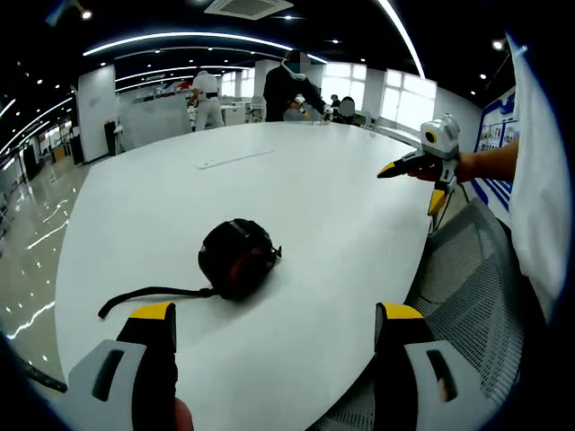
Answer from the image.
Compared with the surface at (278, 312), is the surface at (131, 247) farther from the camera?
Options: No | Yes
Yes
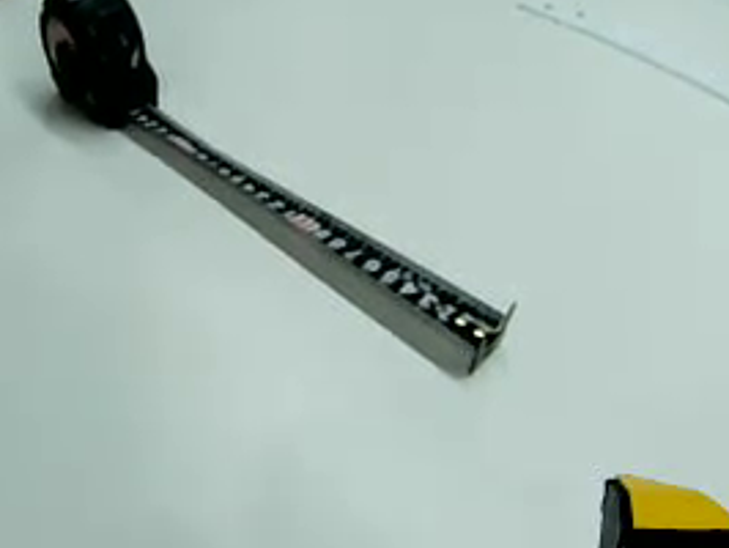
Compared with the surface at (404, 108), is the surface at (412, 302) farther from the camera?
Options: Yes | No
No
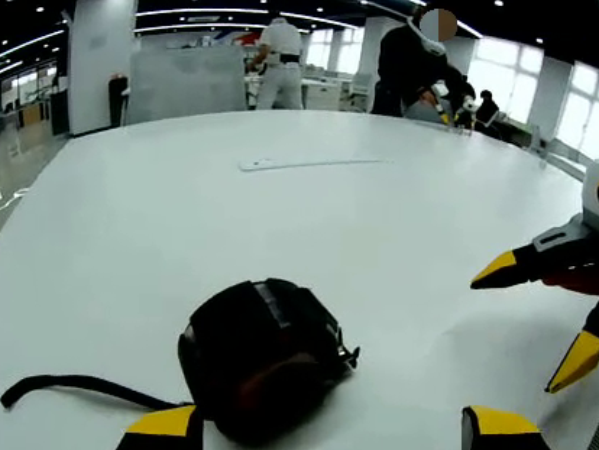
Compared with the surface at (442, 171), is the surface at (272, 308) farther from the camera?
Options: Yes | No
No
